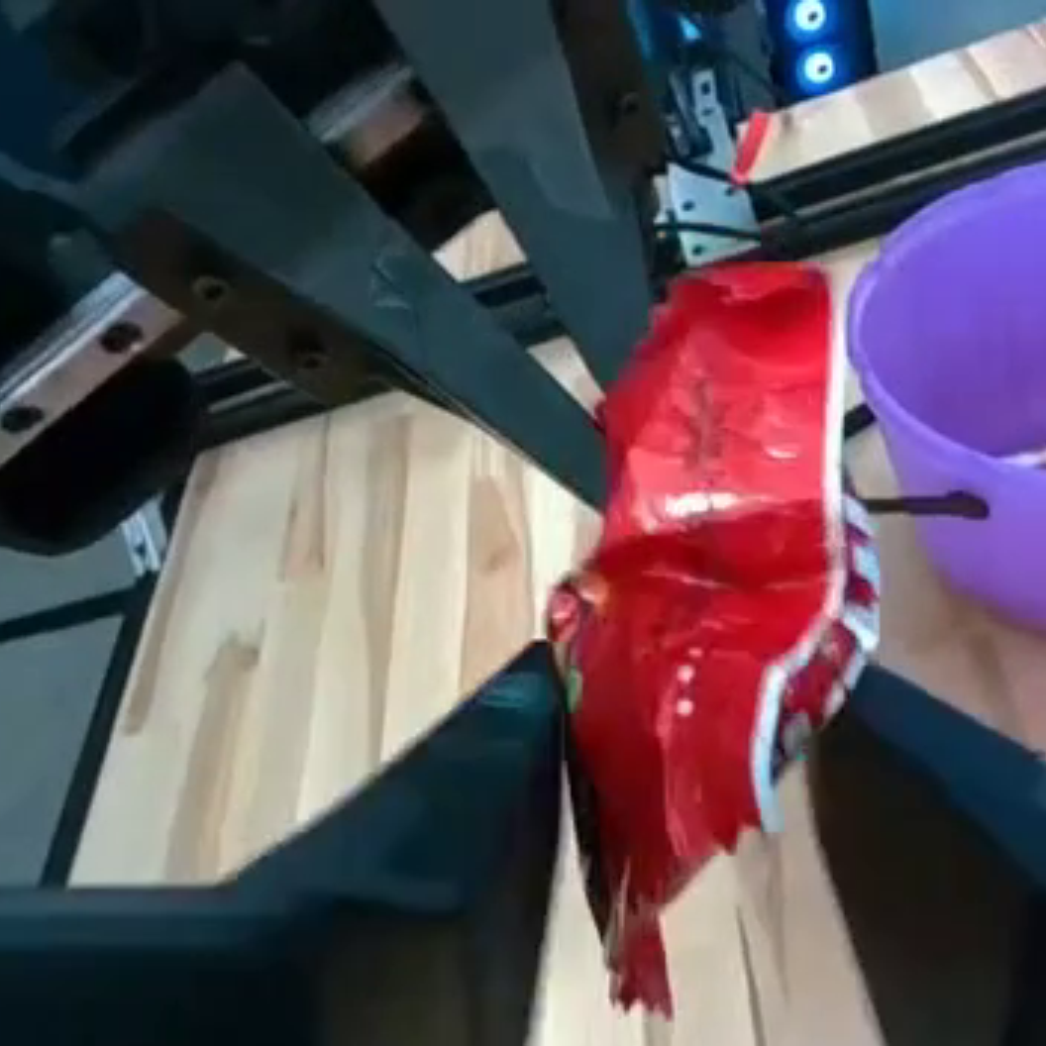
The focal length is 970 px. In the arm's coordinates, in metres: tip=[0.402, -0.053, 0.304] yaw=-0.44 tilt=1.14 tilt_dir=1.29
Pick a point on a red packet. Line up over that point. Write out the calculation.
Red packet: pixel (714, 613)
Where the gripper would land: (706, 692)
Gap right in the image ≈ 0.007 m
Gap up in the image ≈ -0.007 m (measured in the arm's xy plane; from this camera angle, the point appears above the landing spot)
Image right, in the arm's axes = (cos(yaw), sin(yaw)) = (cos(-0.44), sin(-0.44)) = (0.905, -0.426)
Image up, in the arm's axes = (-sin(yaw), cos(yaw)) = (0.426, 0.905)
Move = gap right × image right + gap up × image up = 0.007 × (0.905, -0.426) + (-0.007) × (0.426, 0.905) = (0.003, -0.009) m
Goal = tip + move = (0.402, -0.053) + (0.003, -0.009) = (0.405, -0.062) m
Distance to move = √(0.003² + (-0.009)²) = 0.009 m
Already lined up (within 0.02 m)? 0.009 < 0.02, so yes
